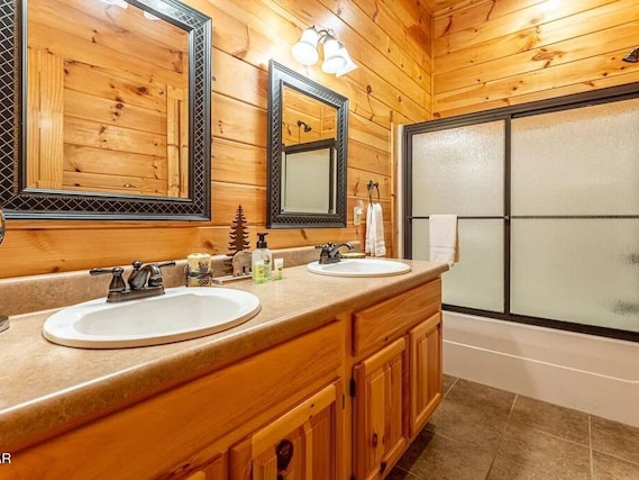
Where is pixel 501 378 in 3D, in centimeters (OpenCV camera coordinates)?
(114, 86, 209)

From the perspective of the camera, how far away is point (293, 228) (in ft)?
5.26

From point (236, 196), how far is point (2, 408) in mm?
1016

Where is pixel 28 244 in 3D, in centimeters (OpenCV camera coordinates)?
(-73, 1, 84)

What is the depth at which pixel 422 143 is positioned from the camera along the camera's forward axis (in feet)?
8.18

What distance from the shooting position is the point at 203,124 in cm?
117

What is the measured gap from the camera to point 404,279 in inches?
48.9

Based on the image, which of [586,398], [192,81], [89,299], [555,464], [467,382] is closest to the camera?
[89,299]

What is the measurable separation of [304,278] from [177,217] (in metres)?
0.50

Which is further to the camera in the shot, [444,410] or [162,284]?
[444,410]

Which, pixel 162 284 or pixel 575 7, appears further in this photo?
pixel 575 7

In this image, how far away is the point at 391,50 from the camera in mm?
2421

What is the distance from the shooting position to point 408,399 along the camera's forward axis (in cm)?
130

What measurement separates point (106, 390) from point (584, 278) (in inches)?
91.3

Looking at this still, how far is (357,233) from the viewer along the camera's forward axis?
6.88 ft

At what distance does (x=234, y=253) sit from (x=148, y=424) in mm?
796

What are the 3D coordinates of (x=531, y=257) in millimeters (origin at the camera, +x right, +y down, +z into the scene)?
(1317, 112, 2077)

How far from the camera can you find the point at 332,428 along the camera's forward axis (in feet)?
3.06

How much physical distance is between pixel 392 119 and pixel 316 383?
2.08 m

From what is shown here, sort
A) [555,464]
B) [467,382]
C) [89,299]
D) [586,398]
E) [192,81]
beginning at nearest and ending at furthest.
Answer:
[89,299], [192,81], [555,464], [586,398], [467,382]

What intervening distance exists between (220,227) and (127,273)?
0.39 m

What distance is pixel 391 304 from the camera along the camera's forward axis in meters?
1.18

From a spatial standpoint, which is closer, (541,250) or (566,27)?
(541,250)
